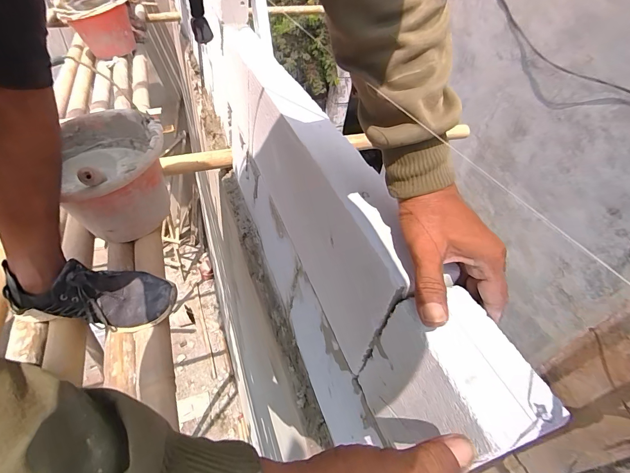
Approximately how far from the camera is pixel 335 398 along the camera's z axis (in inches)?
20.91

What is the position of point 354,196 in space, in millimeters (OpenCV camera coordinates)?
(47, -48, 400)

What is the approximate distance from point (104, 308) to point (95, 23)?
1424mm

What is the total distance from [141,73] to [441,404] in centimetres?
176.2

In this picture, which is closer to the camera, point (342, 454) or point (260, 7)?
point (342, 454)

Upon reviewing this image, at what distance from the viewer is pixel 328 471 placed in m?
0.179

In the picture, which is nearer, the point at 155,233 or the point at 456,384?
the point at 456,384

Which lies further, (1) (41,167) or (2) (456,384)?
(1) (41,167)

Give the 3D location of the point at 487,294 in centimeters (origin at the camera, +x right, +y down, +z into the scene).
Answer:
(15.6, 5.3, 31.1)

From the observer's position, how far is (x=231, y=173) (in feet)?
3.572

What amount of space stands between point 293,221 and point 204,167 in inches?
24.25

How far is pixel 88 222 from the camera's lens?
622 mm

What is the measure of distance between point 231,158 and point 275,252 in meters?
0.510

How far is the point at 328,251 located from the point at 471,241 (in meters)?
0.204

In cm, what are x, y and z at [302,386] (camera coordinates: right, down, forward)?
(-2.7, 30.0, 66.0)

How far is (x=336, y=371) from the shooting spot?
50.2 centimetres

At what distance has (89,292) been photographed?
531 millimetres

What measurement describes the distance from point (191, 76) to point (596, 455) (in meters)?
1.978

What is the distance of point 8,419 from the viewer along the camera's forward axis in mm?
128

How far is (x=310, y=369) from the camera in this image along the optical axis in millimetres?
629

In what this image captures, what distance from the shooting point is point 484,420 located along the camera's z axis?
0.247 m

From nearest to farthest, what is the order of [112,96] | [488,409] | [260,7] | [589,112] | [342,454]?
[342,454] < [488,409] < [260,7] < [112,96] < [589,112]

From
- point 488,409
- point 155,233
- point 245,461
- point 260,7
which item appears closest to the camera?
point 245,461
